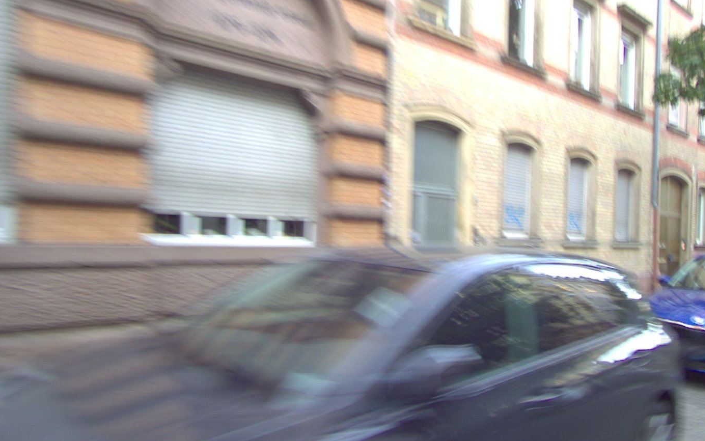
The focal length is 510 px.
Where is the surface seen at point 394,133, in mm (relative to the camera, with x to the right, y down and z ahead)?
(655, -1301, 8098)

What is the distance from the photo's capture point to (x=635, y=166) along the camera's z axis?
43.9 feet

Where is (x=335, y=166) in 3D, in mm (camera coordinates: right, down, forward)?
(-235, -721, 7252)

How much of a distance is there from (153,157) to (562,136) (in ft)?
28.1

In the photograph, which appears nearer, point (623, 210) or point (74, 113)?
point (74, 113)

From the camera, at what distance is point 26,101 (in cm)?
509

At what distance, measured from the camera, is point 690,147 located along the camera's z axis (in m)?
15.7

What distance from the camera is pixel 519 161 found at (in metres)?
10.4

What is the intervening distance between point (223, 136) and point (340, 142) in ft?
5.28

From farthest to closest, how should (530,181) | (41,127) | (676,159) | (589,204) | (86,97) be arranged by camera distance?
(676,159) → (589,204) → (530,181) → (86,97) → (41,127)

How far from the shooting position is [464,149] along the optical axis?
30.1 ft

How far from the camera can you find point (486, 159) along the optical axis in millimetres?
9478

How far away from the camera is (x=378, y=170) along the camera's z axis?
7.71m

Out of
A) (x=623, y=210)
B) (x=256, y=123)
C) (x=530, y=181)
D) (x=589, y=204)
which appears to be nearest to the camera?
(x=256, y=123)

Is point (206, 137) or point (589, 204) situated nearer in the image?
point (206, 137)

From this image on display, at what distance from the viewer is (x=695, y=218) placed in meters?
15.9

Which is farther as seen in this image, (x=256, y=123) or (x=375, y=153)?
(x=375, y=153)

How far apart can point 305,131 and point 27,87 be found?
3.46 m

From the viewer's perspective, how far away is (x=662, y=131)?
1439cm

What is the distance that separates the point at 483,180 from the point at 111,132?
6279 millimetres

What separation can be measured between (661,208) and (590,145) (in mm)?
4224

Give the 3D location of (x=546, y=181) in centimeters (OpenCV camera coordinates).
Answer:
(410, -78, 1076)

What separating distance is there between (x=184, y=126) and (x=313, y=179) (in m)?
1.95
